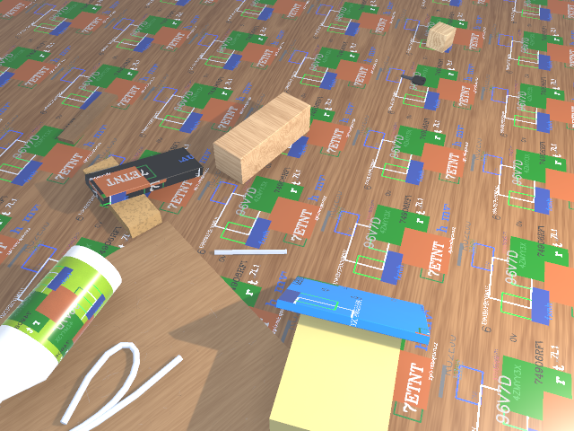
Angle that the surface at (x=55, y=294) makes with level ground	11°
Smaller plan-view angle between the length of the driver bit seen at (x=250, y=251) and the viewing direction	89°
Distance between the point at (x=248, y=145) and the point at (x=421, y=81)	12.9 inches
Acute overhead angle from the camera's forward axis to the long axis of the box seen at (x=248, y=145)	39°
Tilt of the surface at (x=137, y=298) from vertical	90°
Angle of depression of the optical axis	49°
